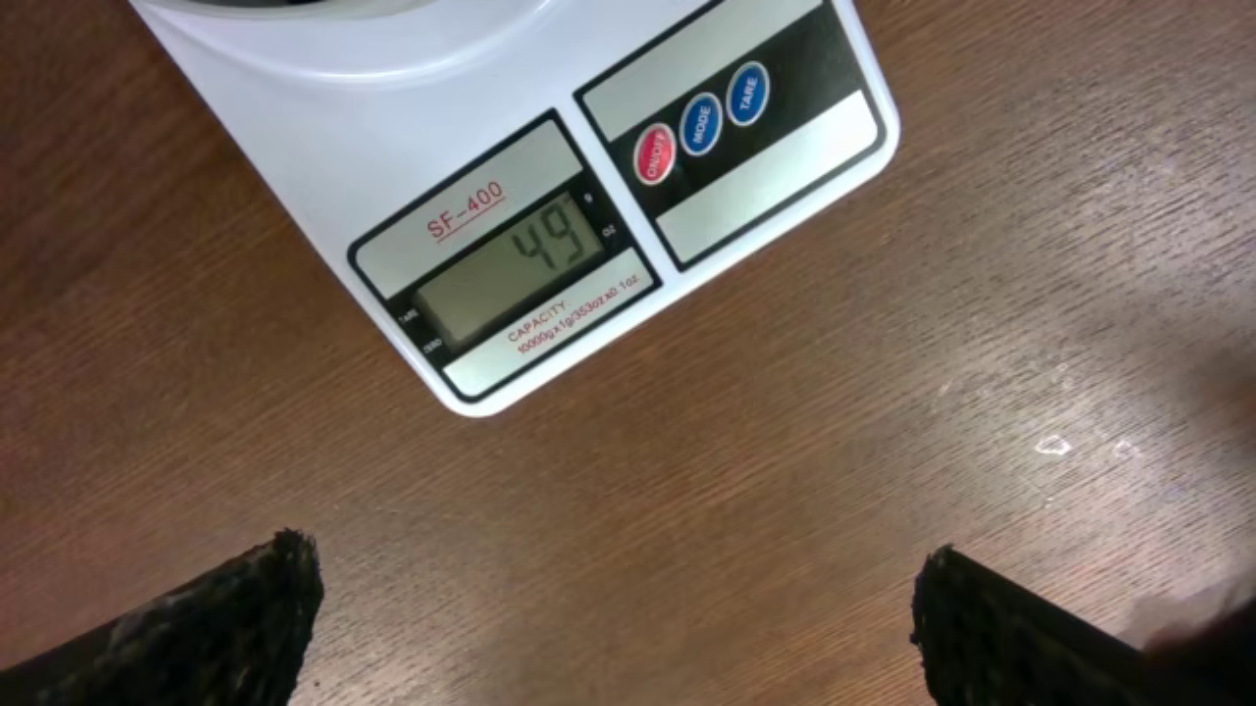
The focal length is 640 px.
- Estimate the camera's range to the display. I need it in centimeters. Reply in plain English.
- The camera is 17.5cm from the display.
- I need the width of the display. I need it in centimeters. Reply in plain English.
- Best guess: 1.9cm.
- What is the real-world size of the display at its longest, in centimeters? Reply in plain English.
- 5.2cm.
